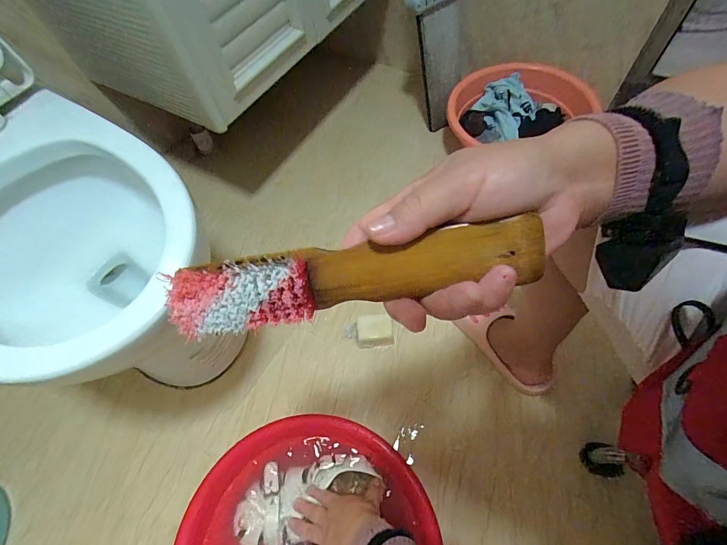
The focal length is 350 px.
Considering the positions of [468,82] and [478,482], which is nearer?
[478,482]

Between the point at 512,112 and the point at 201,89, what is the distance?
0.710m

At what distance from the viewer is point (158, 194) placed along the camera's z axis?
603 mm

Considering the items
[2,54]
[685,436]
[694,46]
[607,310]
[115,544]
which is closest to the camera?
[685,436]

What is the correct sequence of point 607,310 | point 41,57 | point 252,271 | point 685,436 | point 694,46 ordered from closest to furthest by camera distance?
point 252,271 < point 685,436 < point 607,310 < point 41,57 < point 694,46

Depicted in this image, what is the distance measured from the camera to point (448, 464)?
0.636 meters

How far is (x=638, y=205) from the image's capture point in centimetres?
21.5

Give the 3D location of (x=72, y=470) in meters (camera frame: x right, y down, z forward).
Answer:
(-0.561, 0.383, 0.667)

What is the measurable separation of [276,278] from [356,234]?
0.198 ft

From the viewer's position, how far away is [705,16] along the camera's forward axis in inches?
38.09

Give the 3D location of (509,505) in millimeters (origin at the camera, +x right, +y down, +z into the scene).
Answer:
(253, 403, 598)

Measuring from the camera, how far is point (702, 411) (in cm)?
25.7

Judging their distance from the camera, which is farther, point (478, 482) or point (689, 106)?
point (478, 482)

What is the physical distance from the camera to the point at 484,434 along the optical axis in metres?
0.653

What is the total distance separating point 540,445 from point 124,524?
77.4cm

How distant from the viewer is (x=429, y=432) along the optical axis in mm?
661

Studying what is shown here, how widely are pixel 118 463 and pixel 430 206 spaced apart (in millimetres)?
812

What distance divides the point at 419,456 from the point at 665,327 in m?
0.463

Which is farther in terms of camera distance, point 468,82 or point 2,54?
point 468,82

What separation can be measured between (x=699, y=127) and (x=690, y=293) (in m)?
0.166

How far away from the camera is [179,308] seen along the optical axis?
0.201 meters

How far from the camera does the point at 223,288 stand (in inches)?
7.66

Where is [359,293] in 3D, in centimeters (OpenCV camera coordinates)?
(-0.2, 1.2, 20.6)
